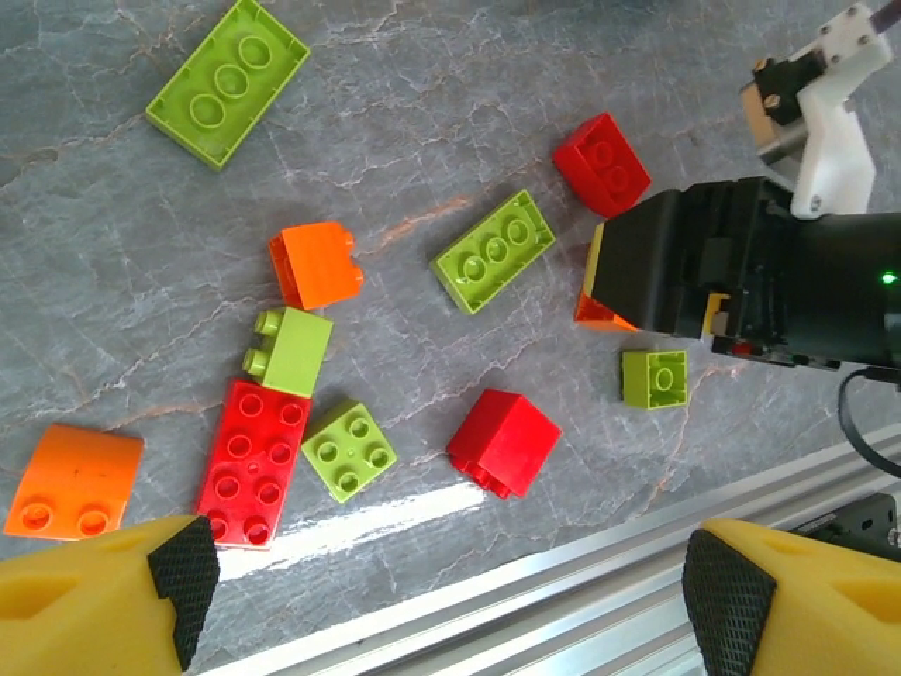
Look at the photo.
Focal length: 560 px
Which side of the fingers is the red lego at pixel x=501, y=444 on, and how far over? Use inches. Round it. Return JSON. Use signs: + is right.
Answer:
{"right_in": 1}
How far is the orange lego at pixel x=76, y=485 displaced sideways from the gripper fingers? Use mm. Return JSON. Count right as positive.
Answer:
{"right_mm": -124}
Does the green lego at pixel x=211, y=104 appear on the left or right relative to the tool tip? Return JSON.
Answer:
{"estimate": "left"}
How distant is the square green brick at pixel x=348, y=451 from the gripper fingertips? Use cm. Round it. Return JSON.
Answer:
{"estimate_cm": 15}
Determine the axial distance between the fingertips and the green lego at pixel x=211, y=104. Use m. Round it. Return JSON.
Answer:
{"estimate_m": 0.16}
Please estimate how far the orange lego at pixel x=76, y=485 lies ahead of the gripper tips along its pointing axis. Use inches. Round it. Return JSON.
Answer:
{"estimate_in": 3}
